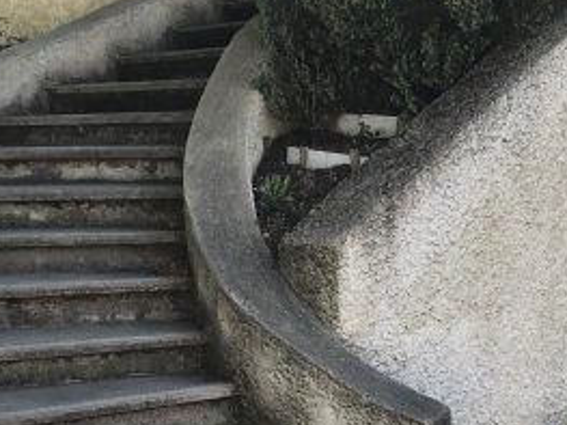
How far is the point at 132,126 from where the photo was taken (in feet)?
20.4

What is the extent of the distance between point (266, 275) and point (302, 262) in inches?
7.4

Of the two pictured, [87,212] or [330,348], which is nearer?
[330,348]

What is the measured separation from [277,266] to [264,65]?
147 centimetres

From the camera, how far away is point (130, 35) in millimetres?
7287

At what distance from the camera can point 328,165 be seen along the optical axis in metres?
5.50

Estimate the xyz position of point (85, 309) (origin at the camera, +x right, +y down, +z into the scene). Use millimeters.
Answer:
(-850, 416, 4940)

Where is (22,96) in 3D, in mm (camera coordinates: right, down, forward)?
(-1503, -669, 6693)

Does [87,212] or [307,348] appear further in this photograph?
[87,212]

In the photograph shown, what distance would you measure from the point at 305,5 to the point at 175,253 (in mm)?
1302

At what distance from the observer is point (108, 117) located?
628 centimetres

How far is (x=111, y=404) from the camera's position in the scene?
4253mm

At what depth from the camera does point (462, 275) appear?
4.81 metres

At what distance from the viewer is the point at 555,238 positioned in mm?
5135

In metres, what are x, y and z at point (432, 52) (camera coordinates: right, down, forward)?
(0.66, -0.71, 5.22)

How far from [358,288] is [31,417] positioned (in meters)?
1.35

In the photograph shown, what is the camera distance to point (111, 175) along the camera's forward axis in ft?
19.4

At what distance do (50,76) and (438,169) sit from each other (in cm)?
303

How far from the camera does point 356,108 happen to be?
5.62m

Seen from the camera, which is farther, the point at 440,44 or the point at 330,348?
the point at 440,44

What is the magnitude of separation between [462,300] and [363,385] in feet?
2.73
